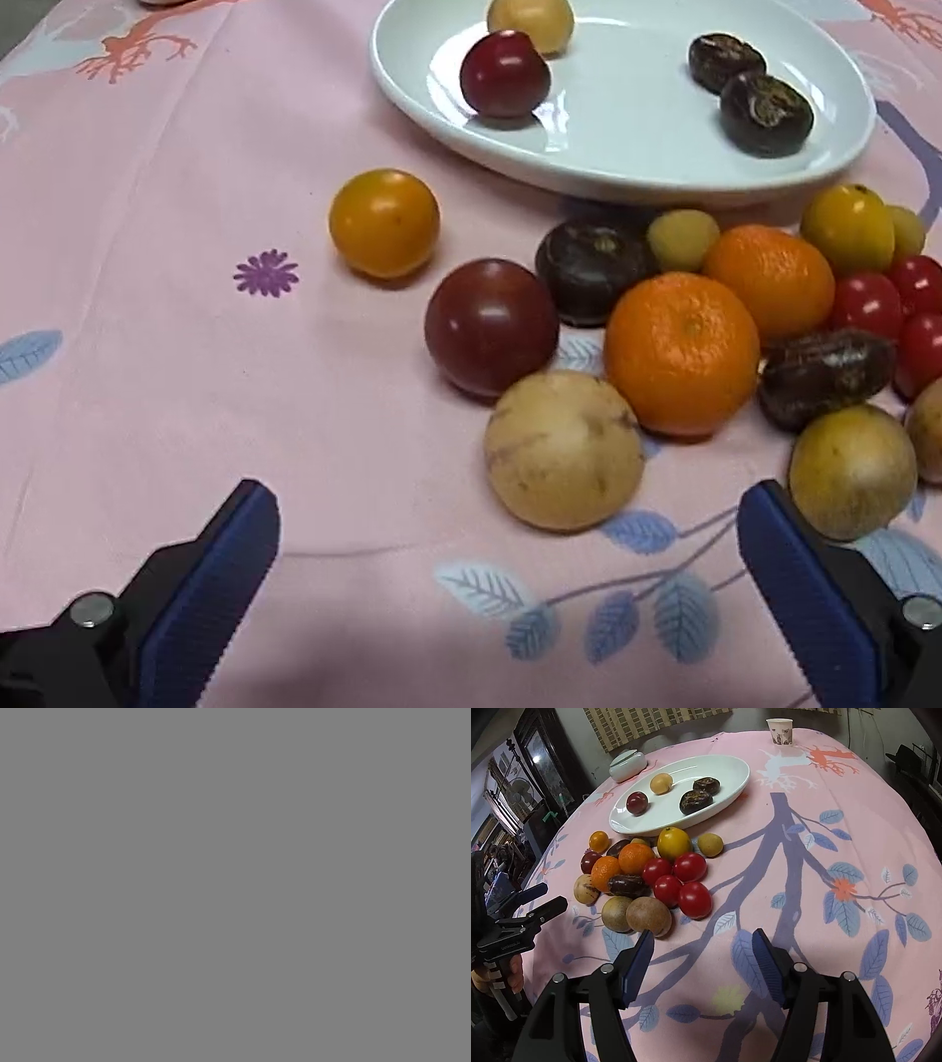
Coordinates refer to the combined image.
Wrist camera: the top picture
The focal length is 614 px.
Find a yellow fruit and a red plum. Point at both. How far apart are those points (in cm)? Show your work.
Yellow fruit: at (532, 18), depth ≈ 29.1 cm
Red plum: at (504, 72), depth ≈ 24.6 cm
Offset in the image plane ≈ 5.3 cm
Depth offset = 29.1 - 24.6 = 4.5 cm
Distance = sqrt(offset in the image plane^2 + depth offset^2) = sqrt(5.3^2 + 4.5^2) = 7.0 cm
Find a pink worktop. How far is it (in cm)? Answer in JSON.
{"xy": [108, 300], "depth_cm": 20.6}
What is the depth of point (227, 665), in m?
0.129
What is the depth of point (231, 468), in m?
0.167
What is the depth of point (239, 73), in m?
0.312
